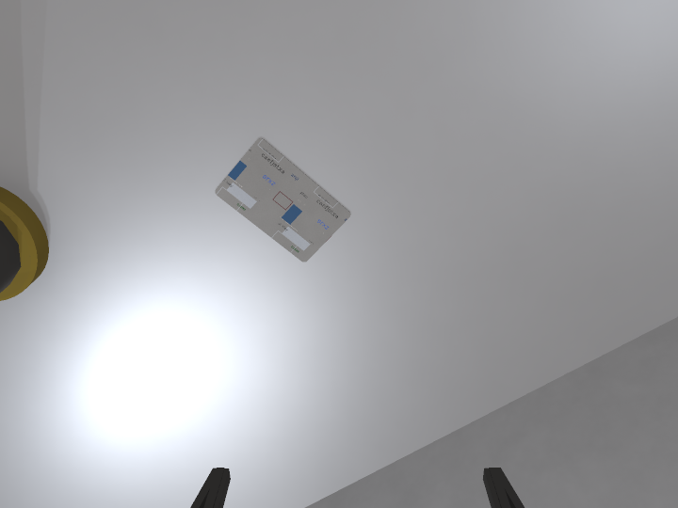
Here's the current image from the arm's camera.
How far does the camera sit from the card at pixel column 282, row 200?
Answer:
Looks like 378 mm.
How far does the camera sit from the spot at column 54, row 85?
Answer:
Looks like 342 mm.
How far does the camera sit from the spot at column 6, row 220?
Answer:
Looks like 361 mm.
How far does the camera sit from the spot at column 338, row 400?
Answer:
Looks like 458 mm.
